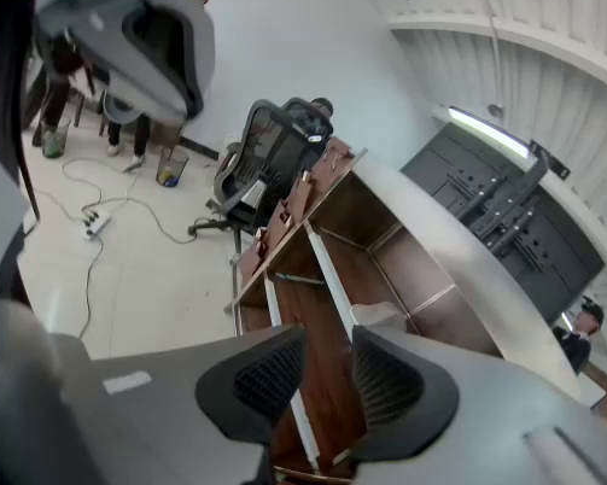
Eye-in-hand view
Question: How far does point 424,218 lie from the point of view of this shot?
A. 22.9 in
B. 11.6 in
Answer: B. 11.6 in

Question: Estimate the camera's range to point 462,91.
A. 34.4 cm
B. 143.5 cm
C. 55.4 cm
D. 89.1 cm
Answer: B. 143.5 cm

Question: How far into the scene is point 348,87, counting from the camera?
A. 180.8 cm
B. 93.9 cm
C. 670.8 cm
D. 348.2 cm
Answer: A. 180.8 cm

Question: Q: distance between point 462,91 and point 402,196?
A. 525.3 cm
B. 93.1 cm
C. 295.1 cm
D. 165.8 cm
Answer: C. 295.1 cm

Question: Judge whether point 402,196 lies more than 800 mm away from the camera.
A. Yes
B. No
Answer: B. No

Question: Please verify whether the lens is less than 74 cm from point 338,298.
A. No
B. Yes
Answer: B. Yes

